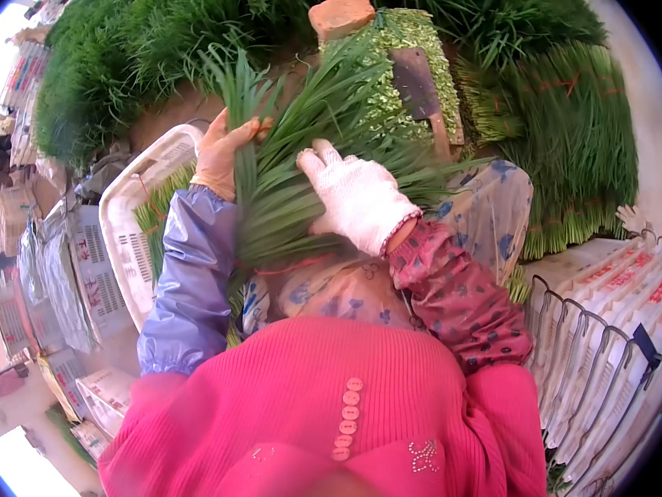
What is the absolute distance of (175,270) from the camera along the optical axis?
270 millimetres

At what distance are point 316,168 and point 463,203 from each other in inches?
9.39

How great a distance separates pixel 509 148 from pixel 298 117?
2.638 feet

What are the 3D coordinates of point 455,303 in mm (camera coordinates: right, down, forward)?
(129, 56, 235)

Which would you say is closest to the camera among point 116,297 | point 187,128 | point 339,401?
point 339,401

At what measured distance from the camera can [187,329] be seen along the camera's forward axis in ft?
0.790

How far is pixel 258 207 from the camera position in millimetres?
318

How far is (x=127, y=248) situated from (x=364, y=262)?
0.749 metres

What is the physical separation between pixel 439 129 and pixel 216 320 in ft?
1.779

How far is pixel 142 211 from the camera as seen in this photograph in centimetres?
68.0

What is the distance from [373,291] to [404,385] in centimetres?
12.8

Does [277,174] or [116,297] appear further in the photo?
[116,297]

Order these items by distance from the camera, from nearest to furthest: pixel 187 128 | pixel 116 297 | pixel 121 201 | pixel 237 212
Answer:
pixel 237 212 → pixel 187 128 → pixel 121 201 → pixel 116 297

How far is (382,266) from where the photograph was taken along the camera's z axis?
0.322 metres

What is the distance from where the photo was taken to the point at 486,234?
0.350m

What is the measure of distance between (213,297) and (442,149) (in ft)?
1.651

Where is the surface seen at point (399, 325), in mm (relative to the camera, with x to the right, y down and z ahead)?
(79, 87, 271)

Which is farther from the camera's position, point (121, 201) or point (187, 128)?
point (121, 201)

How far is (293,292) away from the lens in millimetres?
324

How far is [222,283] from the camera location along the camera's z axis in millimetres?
314

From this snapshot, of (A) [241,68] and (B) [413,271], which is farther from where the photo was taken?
(A) [241,68]

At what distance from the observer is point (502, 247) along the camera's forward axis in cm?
34.0

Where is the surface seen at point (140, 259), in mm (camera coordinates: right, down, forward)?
(-637, 42, 680)
